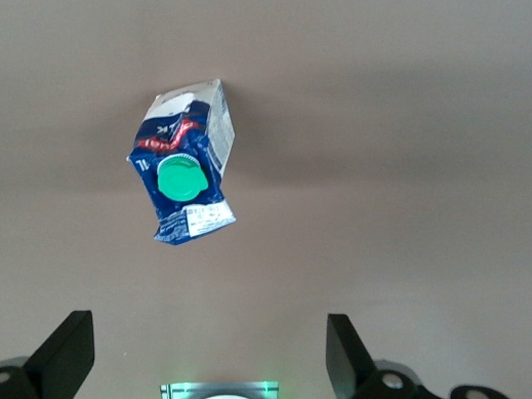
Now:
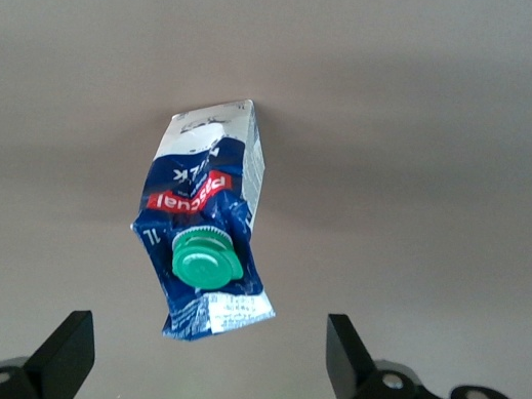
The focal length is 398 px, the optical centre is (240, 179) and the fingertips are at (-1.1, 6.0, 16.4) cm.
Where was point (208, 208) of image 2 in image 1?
[181, 144]
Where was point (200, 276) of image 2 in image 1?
[178, 191]
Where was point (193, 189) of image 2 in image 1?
[171, 136]
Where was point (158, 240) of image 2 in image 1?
[147, 167]
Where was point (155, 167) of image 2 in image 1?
[143, 126]
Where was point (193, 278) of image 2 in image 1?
[173, 193]
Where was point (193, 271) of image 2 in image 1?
[173, 187]
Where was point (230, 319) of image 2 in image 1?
[203, 224]
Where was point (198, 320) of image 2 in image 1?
[180, 229]
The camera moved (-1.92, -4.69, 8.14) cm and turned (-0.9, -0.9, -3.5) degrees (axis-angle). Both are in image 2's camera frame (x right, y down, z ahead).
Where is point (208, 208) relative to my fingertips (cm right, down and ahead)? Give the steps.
Match in image 1: (181, 144)
Lens distortion: small
With the camera's turn undone = (181, 144) rotated by (0.9, 0.9, 3.5) degrees = (190, 134)
Disparity in y = 134 − 208 = -74 px
Pixels from centre = 134 − 179 = -45 px
Depth = (focal length × move down − pixels from centre × move ahead) ÷ disparity = (398 × (-4.69) − (-45) × 8.14) ÷ (-74) = (-1866.62 − (-366.3)) ÷ (-74) = -1500.32 ÷ (-74) = 20.3 cm
Right of the camera = (x − centre x) × depth ÷ focal length = (208 − 240) × 20.3 ÷ 398 = -1.6 cm
Down from the camera = (y − centre y) × depth ÷ focal length = (208 − 179) × 20.3 ÷ 398 = 1.5 cm
Offset = (right, down, depth) − fingertips = (-1.6, 1.5, 20.3) − (-1.1, 6.0, 16.4) = (-0.5, -4.5, 3.9) cm
Between the fingers? no
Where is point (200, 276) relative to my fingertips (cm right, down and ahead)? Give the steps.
Match in image 1: (178, 191)
Lens distortion: small
With the camera's turn undone = (178, 191) rotated by (0.9, 0.9, 3.5) degrees = (184, 181)
Disparity in y = 181 − 276 = -95 px
Pixels from centre = 181 − 179 = 2 px
Depth = (focal length × move down − pixels from centre × move ahead) ÷ disparity = (398 × (-4.69) − 2 × 8.14) ÷ (-95) = (-1866.62 − 16.28) ÷ (-95) = -1882.9 ÷ (-95) = 19.8 cm
Right of the camera = (x − centre x) × depth ÷ focal length = (200 − 240) × 19.8 ÷ 398 = -2.0 cm
Down from the camera = (y − centre y) × depth ÷ focal length = (276 − 179) × 19.8 ÷ 398 = 4.8 cm
Offset = (right, down, depth) − fingertips = (-2.0, 4.8, 19.8) − (-1.1, 6.0, 16.4) = (-0.9, -1.2, 3.4) cm
Between the fingers? no
